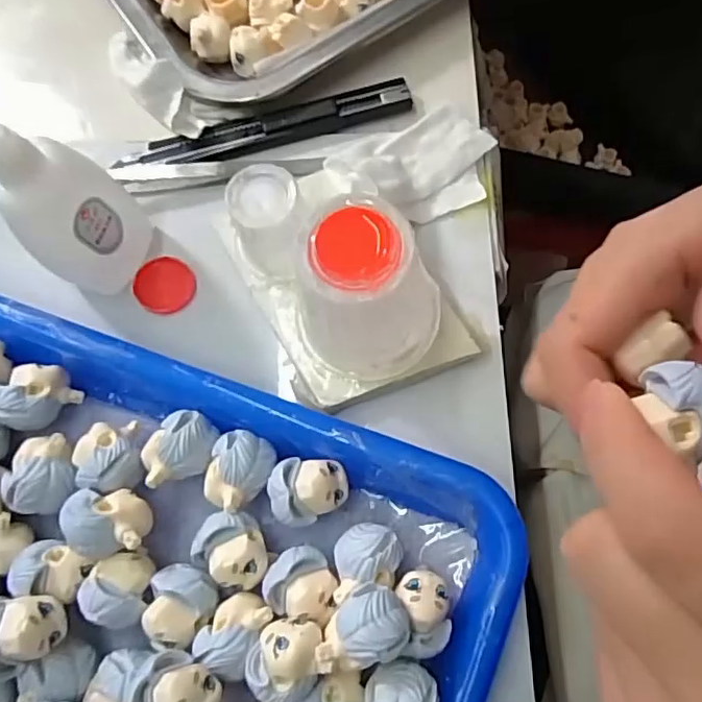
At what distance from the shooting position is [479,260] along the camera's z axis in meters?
0.269

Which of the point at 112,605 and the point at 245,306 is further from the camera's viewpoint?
the point at 245,306

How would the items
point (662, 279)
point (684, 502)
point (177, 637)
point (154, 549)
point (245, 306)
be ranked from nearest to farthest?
point (684, 502), point (662, 279), point (177, 637), point (154, 549), point (245, 306)

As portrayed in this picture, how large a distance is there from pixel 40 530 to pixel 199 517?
5.7cm

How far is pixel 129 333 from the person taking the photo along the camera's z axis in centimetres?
27.4

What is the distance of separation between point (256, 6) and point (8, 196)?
5.95 inches

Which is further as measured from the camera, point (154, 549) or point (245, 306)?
point (245, 306)

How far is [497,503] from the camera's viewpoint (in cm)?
21.0

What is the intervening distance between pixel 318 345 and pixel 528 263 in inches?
18.86

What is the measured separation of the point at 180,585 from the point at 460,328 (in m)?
0.143

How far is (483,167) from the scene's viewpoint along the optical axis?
0.278 m

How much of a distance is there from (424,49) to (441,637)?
26.7 cm

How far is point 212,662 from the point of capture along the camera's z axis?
0.202 meters

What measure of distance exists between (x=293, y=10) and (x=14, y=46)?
16.1cm

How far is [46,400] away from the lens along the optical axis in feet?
0.798

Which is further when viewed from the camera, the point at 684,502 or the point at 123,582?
the point at 123,582

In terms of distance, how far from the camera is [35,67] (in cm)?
35.2

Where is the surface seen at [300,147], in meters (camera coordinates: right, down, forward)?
(-0.021, -0.096, 0.293)

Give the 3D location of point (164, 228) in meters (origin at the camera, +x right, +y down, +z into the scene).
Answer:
(-0.082, -0.055, 0.288)

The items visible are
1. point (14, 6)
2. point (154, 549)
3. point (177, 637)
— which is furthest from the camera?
point (14, 6)

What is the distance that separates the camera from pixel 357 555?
0.677 ft

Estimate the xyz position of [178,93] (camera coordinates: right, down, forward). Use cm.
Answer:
(-7.5, -11.6, 28.8)

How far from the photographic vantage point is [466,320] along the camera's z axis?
0.252m
